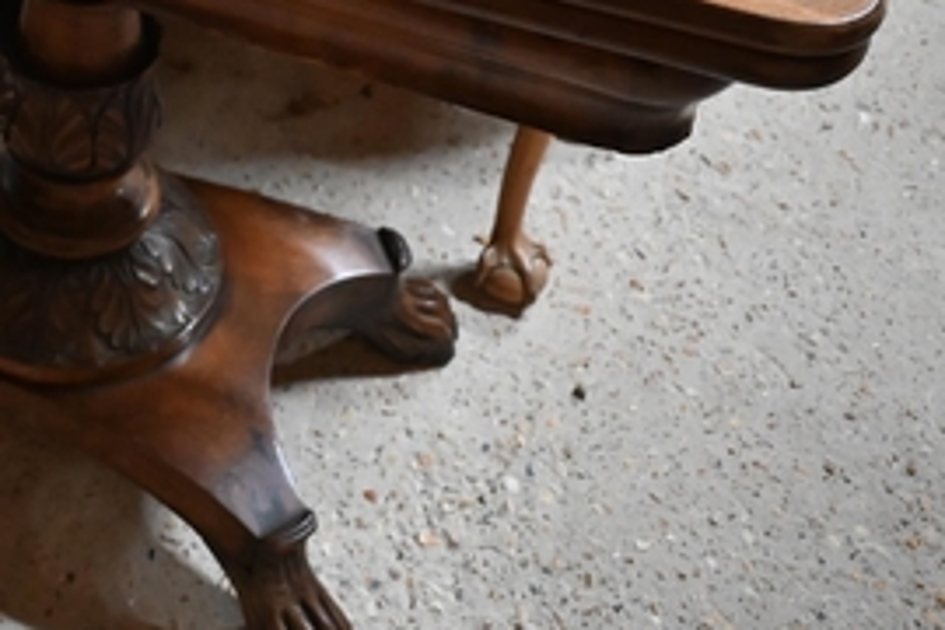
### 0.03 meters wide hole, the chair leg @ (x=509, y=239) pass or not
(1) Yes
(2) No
2

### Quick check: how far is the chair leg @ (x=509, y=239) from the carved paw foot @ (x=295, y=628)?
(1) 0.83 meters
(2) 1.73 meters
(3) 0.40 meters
3

